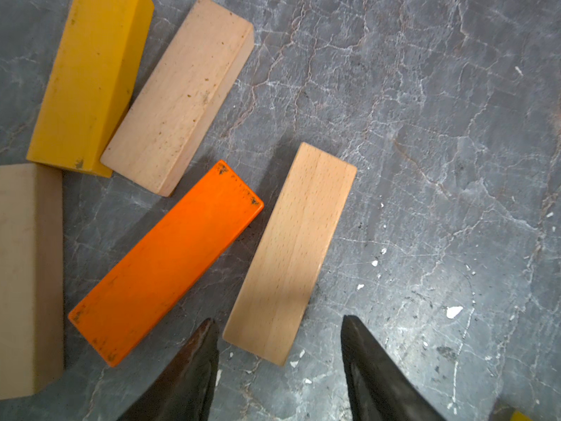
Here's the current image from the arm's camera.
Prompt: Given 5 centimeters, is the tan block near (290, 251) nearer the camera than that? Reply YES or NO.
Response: NO.

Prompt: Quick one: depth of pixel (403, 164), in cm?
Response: About 13 centimeters.

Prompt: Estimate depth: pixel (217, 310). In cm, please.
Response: About 11 centimeters.

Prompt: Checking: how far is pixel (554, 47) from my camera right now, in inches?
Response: About 5 inches.

